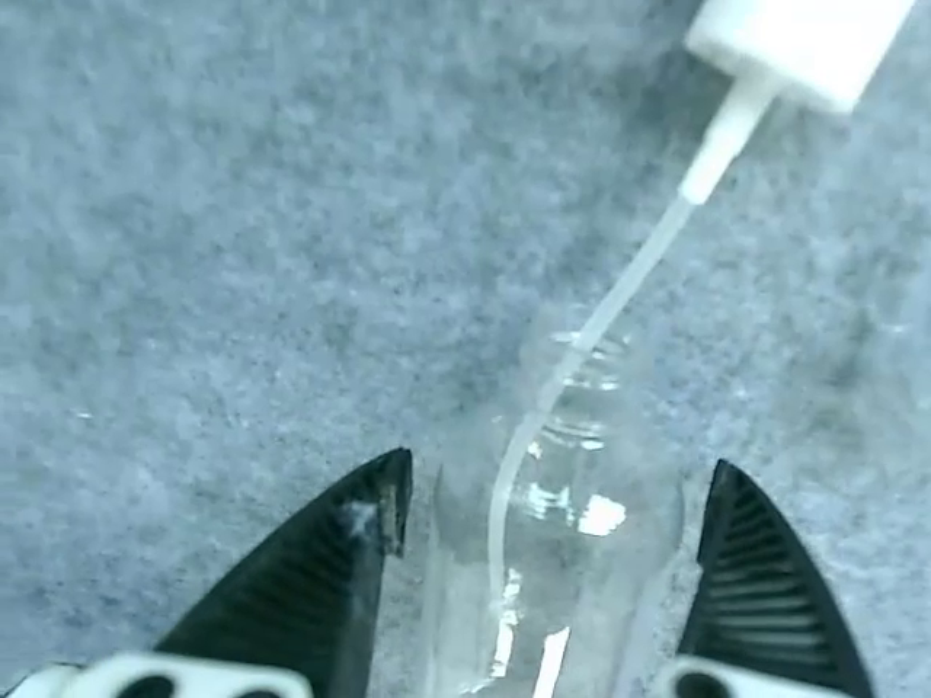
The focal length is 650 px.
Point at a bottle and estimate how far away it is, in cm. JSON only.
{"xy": [608, 519], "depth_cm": 12.4}
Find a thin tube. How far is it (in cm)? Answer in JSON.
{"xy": [680, 210], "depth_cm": 10.5}
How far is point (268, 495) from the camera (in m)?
0.143
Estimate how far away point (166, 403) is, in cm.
13.3
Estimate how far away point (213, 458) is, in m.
0.139
